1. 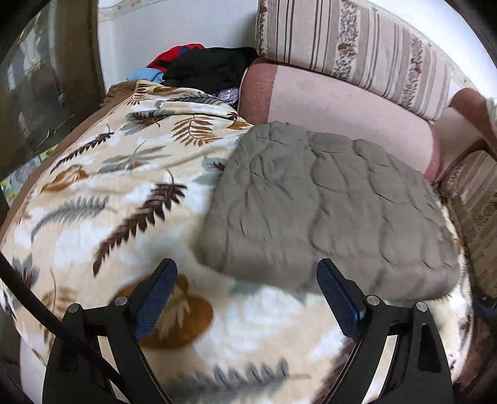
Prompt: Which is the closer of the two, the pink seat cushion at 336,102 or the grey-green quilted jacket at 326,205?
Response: The closer one is the grey-green quilted jacket.

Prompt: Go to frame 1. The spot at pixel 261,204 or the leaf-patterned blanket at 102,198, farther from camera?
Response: The more distant is the leaf-patterned blanket at 102,198.

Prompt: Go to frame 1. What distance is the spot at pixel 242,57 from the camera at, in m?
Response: Depth: 0.518 metres.

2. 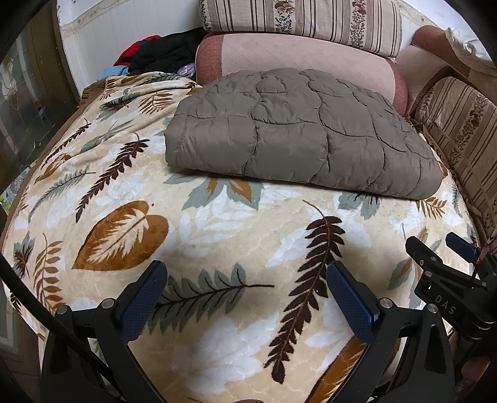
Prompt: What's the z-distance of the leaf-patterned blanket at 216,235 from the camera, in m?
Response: About 0.241 metres from the camera.

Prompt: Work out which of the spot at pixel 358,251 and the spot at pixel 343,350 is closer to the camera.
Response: The spot at pixel 343,350, I think.

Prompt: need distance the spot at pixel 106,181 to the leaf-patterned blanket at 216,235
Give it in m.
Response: About 0.246 metres.

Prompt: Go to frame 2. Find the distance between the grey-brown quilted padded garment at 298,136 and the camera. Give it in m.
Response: It's roughly 0.227 metres from the lens.

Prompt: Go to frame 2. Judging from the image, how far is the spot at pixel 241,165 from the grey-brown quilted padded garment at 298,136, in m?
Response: approx 0.084 metres

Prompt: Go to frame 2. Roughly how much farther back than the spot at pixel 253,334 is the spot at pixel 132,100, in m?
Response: The gap is 0.291 metres.

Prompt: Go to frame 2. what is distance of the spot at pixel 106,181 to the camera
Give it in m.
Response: Looks like 0.288 metres.

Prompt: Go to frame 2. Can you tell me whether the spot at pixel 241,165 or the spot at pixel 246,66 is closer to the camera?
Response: The spot at pixel 241,165 is closer to the camera.

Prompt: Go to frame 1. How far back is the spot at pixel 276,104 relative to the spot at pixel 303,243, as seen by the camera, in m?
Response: It's 0.294 metres farther away.

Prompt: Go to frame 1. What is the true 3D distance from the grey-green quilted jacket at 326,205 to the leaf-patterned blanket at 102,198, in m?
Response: Somewhere around 0.383 metres.

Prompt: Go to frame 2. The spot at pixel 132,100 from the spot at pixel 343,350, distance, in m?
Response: 0.763 metres

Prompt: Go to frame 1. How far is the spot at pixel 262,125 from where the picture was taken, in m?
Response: Close to 0.357 metres.

